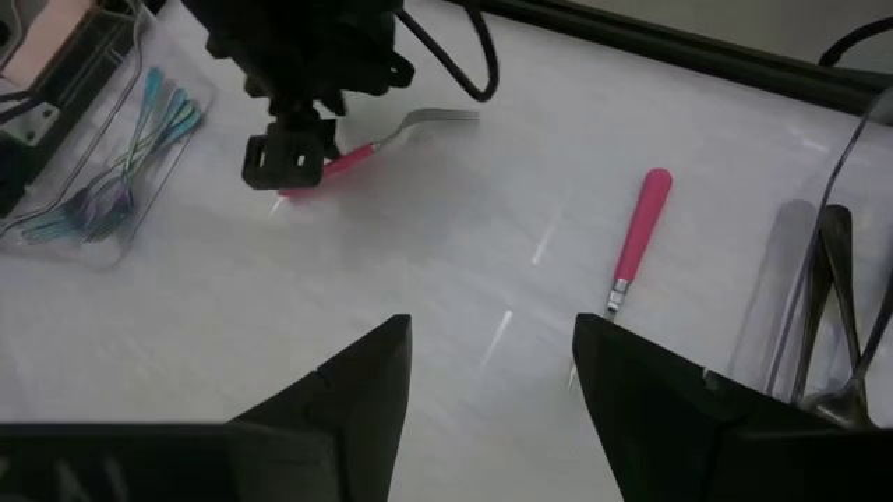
Would nudging the camera rightward bring the pink handle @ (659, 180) closer to the middle of the view? Answer in JSON.

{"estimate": "yes"}

Suppose a hand presses on the camera-view left side of the pink handle and shoves it sideways; will the pink handle go away from the gripper or toward the gripper? Answer in JSON.

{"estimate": "away from the gripper"}

